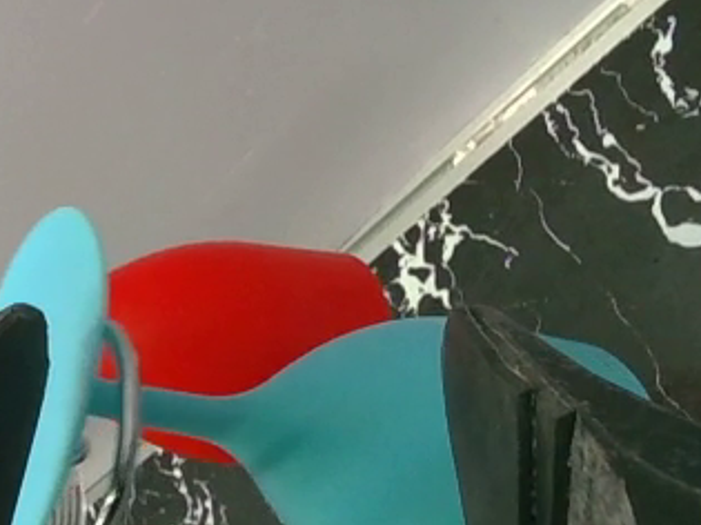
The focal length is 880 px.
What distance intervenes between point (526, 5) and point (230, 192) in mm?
205

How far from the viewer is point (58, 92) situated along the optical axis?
43.5 centimetres

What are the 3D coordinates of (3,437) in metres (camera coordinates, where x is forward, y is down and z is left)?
(0.120, 0.024, 0.049)

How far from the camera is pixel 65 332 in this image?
0.520 ft

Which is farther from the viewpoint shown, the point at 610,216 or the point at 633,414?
the point at 610,216

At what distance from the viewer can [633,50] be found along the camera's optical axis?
478 mm

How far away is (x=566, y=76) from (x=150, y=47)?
23.4cm

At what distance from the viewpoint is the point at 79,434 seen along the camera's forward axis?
5.81 inches

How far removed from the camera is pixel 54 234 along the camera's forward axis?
7.14 inches

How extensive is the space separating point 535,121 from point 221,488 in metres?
0.333

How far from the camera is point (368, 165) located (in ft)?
1.826

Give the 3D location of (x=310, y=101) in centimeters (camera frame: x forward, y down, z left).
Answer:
(50.0, -9.3, 2.3)

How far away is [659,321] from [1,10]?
1.142 feet

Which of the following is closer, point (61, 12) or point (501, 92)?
point (61, 12)

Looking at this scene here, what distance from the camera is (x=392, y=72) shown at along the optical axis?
504 mm

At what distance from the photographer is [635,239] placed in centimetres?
45.6

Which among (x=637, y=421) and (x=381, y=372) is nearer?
(x=637, y=421)

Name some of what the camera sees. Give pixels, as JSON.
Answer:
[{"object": "blue wine glass", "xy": [354, 448]}]
